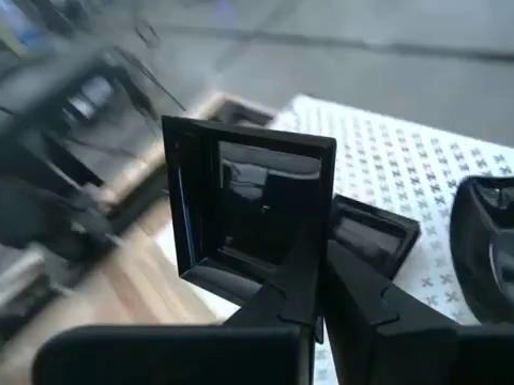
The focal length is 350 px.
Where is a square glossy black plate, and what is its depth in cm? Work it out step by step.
Location: (250, 174)
Edges: (231, 300), (250, 129)
Size in the image = sqrt((250 - 231)^2 + (300 - 129)^2) = 172 px
Physical size: about 6.2 cm
Depth = focal length * physical size / size in the image = 350 * 6.2 / 172 = 12.6 cm
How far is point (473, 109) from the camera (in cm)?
147.2
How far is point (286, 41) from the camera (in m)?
2.547
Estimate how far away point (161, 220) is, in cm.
60.3
